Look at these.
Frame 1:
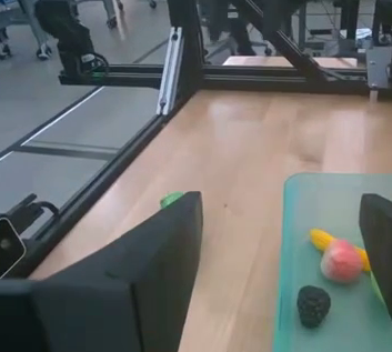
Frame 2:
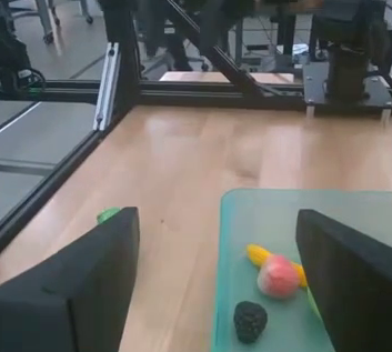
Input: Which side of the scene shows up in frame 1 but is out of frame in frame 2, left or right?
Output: left
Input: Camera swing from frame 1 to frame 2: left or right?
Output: right
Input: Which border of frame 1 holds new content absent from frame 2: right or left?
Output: left
